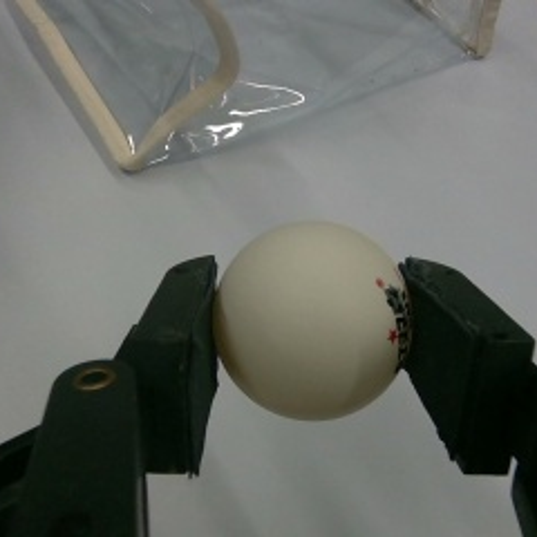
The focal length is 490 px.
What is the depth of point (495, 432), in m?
0.070
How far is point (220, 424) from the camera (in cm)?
17.8
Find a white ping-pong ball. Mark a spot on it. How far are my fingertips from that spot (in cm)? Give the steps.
Where the fingertips would meet: at (308, 296), depth ~ 11.2 cm
White ping-pong ball: at (312, 307), depth ~ 7.0 cm
Ahead = object depth - fingertip depth = 7.0 - 11.2 = -4.2 cm
Right of the fingertips ~ -0.3 cm
Down from the fingertips ~ -0.1 cm
Total distance = sqrt(ahead**2 + right**2 + down**2) = sqrt((-4.2)**2 + (-0.3)**2 + (-0.1)**2) = 4.2 cm
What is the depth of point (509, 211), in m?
0.248
